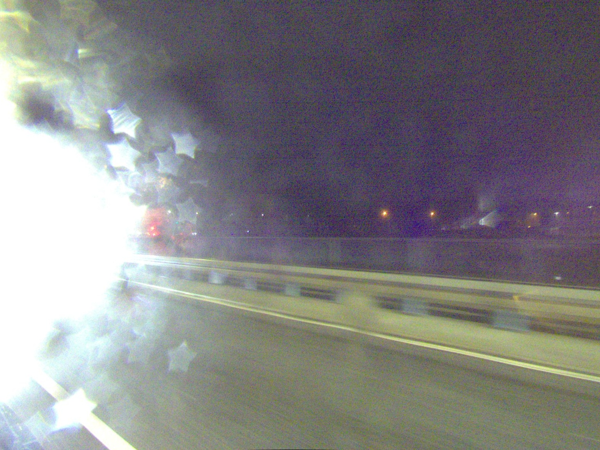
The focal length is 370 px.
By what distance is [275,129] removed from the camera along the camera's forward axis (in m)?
2.16

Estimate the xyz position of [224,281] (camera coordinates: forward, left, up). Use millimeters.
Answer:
(9599, 1952, -1401)

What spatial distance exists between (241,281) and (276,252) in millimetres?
2472

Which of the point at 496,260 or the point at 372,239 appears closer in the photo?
the point at 496,260

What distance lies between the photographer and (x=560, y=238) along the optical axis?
6.88 metres

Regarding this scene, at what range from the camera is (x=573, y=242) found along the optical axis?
6.89 metres

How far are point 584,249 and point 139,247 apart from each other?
751 inches

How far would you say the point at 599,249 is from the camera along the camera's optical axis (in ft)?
21.6

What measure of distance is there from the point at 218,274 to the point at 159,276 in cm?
307

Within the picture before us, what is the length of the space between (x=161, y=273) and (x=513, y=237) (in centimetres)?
1023

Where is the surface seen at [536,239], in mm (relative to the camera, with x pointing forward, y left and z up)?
(7116, -4444, -269)

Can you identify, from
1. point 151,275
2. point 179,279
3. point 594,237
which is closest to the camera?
point 594,237

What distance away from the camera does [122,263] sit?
46.4 feet

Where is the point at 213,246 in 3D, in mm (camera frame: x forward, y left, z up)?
(14516, 3378, -812)

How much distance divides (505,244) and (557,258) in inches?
35.0

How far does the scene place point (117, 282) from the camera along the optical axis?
36.7 feet

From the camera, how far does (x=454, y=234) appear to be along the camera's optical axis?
8.03 metres

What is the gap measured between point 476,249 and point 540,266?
1.16 m

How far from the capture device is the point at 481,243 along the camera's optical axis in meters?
7.74

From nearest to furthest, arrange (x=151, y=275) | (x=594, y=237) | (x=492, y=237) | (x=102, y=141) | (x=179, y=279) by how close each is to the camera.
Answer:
1. (x=102, y=141)
2. (x=594, y=237)
3. (x=492, y=237)
4. (x=179, y=279)
5. (x=151, y=275)

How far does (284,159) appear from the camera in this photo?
2.39 metres

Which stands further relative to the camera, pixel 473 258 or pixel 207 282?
pixel 207 282

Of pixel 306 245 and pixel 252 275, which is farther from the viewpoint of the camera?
pixel 306 245
